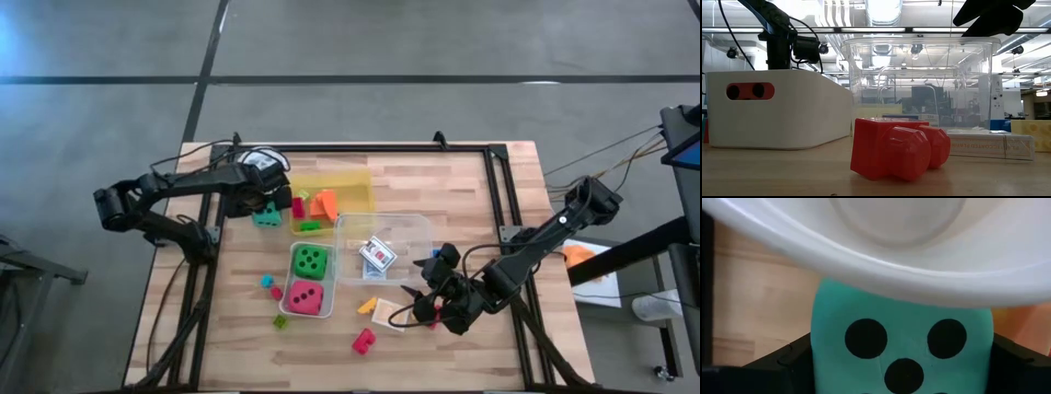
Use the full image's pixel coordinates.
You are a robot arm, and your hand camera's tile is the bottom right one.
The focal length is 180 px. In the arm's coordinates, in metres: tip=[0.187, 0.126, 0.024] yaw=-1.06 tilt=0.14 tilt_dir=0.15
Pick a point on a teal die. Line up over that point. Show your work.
Teal die: at (902, 348)
Where the gripper would land: (894, 328)
Error right in the picture ~ -0.003 m
Error up in the picture ~ 0.009 m, after correcting for the viewing angle (in raw pixels, the point is below the landing spot)
Picture right, in the arm's axes = (cos(yaw), sin(yaw)) = (cos(-1.06), sin(-1.06)) = (0.489, -0.872)
Picture up, in the arm's axes = (-sin(yaw), cos(yaw)) = (0.872, 0.489)
Move = error right * picture right + error up * picture up = -0.003 * (0.489, -0.872) + 0.009 * (0.872, 0.489) = (0.006, 0.007) m
Goal = tip + move = (0.187, 0.126) + (0.006, 0.007) = (0.193, 0.133) m
Length of the move = sqrt(0.006**2 + 0.007**2) = 0.009 m
Lined up before moving (within 0.02 m)? 0.009 < 0.02, so yes
